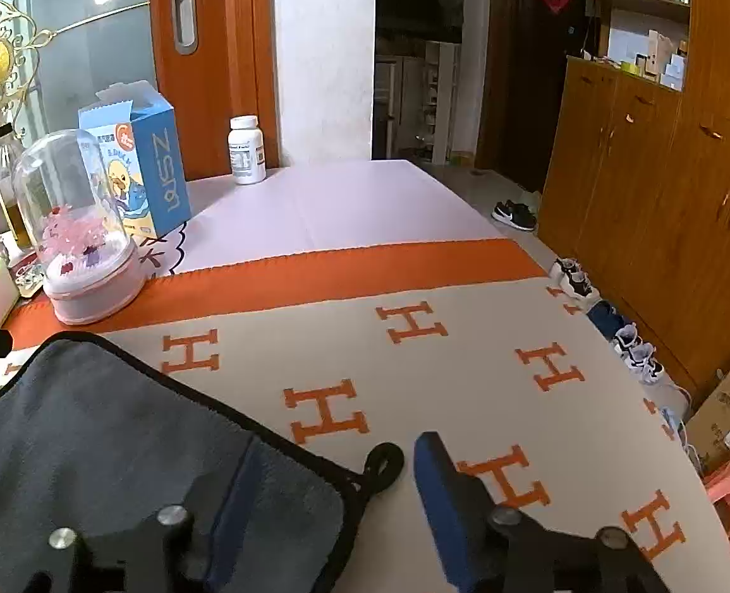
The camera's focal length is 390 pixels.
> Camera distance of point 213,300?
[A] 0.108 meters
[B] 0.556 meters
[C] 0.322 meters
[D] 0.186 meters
C
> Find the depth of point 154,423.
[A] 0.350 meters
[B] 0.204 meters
B
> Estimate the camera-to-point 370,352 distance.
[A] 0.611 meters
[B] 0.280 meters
B
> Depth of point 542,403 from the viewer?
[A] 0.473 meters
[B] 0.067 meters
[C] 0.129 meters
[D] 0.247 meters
D
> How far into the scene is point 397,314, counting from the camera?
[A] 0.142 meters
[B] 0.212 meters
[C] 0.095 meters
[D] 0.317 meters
D
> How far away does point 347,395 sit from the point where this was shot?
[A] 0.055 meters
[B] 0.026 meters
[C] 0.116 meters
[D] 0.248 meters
D
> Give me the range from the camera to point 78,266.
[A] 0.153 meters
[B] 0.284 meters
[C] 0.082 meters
B
